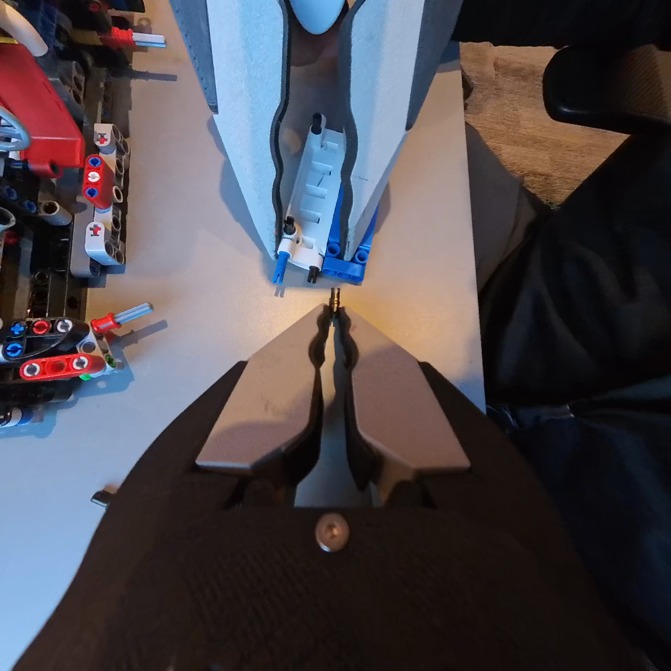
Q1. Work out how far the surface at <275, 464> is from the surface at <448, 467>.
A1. Approximately 40 mm.

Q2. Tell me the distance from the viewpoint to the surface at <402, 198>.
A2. Approximately 176 mm.

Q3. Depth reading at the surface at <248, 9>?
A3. About 91 mm from the camera.

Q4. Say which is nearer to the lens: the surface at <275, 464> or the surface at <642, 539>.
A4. That would be the surface at <275, 464>.

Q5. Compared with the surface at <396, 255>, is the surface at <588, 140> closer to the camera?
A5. no

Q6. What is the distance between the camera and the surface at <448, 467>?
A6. I'd say 64 mm.

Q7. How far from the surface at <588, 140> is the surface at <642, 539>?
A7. Roughly 1618 mm in a straight line.

